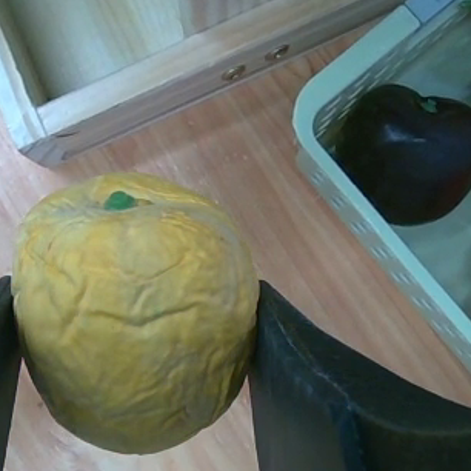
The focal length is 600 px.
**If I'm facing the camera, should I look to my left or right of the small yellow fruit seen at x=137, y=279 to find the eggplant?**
Left

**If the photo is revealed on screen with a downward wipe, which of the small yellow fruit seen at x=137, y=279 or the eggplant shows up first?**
The eggplant

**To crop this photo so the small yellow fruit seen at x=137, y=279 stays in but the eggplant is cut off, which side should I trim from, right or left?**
Right

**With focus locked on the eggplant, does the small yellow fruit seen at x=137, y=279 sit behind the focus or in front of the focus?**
In front of the focus

